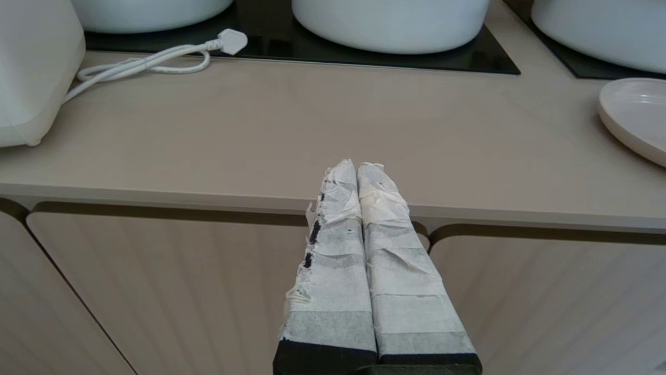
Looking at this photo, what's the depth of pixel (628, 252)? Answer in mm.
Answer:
396
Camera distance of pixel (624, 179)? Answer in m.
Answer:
0.403
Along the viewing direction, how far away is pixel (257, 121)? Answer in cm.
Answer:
43.8
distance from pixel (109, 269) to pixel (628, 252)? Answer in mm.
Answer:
556
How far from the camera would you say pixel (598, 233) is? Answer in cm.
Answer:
39.0
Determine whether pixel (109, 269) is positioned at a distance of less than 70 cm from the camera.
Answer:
yes
